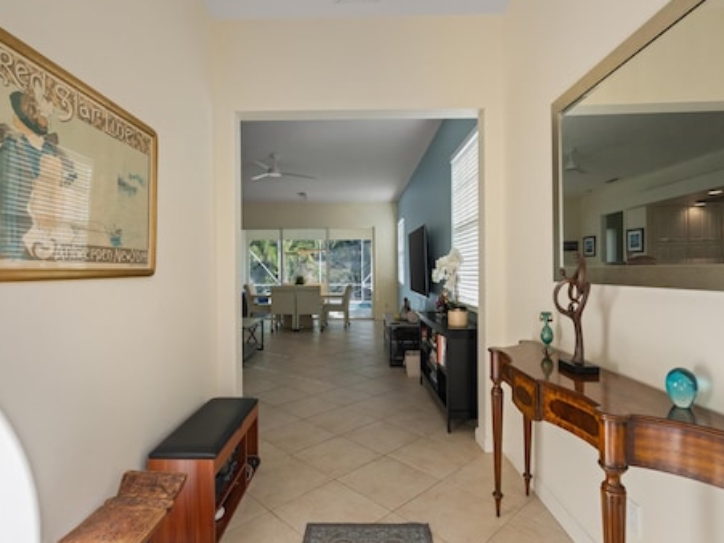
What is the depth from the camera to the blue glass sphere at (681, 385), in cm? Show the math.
Edges: (681, 367), (681, 409)
Physical span parallel to the image plane ~ 12.1 cm
Apparent span = 409 - 367 = 42 px
Focal length ~ 360 px
Depth = focal length * physical span / apparent span = 360 * 12.1 / 42 = 103.7 cm
